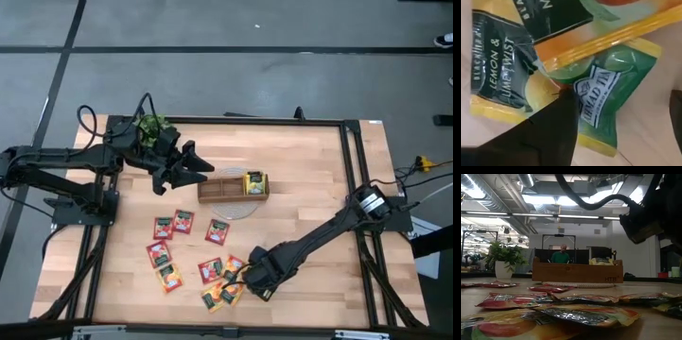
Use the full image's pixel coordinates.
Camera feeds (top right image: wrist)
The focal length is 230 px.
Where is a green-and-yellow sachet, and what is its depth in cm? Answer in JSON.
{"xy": [606, 94], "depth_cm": 9.4}
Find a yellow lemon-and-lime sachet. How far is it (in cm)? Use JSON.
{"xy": [496, 71], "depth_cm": 9.7}
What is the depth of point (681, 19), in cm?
8.5
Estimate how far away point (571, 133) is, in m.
0.087
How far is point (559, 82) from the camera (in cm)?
9.4
